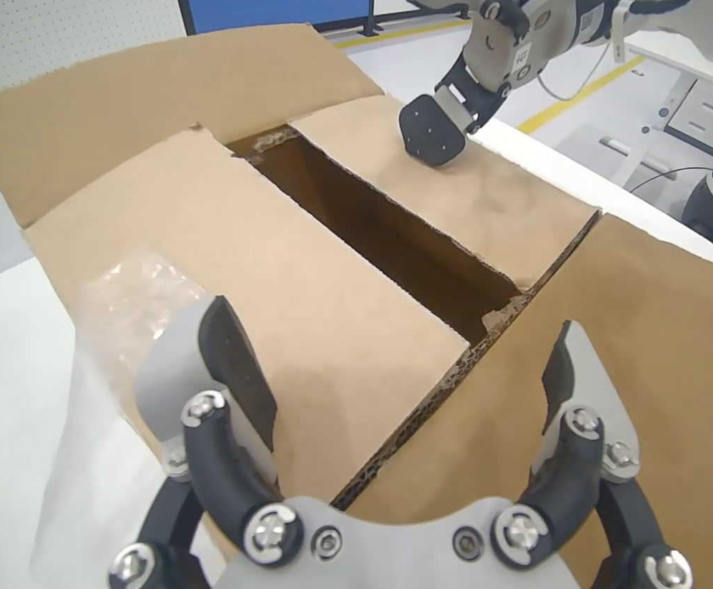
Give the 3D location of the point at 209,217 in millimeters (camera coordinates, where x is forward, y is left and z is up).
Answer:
(204, 84, 44)

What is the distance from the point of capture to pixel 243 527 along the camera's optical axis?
0.204ft

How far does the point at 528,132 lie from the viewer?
78.37 inches

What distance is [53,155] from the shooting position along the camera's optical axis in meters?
0.23

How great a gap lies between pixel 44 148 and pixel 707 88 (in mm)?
3148

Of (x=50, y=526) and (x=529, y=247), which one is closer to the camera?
(x=529, y=247)

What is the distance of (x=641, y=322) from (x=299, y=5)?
296.3 centimetres

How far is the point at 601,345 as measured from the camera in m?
0.16

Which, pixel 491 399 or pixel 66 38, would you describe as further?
pixel 66 38

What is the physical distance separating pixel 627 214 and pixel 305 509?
0.65 m

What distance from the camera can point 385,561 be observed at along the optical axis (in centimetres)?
5.2

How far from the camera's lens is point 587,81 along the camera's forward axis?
8.033 ft

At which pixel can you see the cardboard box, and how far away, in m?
(172, 97), 0.267 m

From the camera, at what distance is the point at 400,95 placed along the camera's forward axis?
7.072ft

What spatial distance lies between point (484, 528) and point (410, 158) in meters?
0.26

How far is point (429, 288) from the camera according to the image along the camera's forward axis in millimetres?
382

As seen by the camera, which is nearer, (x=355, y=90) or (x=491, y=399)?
(x=491, y=399)

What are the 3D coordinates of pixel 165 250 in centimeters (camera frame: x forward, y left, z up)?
(19.0, 10.2, 2.3)
